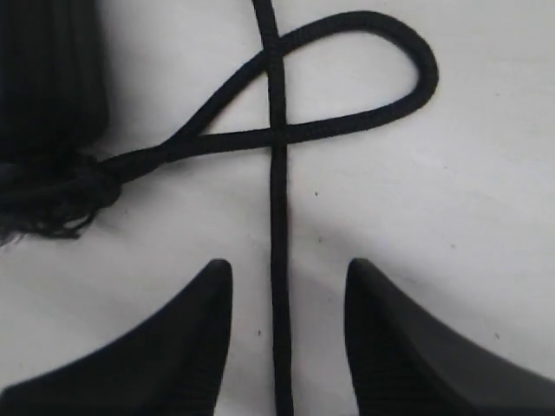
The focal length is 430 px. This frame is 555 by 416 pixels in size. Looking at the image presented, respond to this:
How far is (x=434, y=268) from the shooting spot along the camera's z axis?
0.169 meters

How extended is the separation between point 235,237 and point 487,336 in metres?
0.106

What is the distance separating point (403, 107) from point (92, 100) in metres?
0.114

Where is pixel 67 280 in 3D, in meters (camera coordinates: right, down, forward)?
(-0.087, 0.038, 0.179)

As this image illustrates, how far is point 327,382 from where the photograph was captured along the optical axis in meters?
0.172

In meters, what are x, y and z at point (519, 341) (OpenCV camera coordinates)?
(0.094, 0.059, 0.167)

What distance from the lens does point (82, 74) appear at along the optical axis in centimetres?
14.3

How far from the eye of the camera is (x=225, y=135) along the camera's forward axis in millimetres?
170

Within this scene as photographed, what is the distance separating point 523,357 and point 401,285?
0.175 ft

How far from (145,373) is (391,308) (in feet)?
0.165

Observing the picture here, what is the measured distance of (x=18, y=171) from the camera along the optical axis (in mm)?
144

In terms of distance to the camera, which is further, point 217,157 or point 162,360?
point 217,157

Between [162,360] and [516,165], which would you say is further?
[516,165]

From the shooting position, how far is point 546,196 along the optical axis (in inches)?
6.54

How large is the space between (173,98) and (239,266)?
0.074 meters

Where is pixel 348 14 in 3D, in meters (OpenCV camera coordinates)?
(0.028, -0.068, 0.168)

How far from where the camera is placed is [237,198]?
0.174 metres

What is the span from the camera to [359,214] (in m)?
0.171

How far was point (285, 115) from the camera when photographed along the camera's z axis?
0.171 meters

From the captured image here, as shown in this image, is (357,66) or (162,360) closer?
(162,360)

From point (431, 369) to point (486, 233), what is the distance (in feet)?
0.388
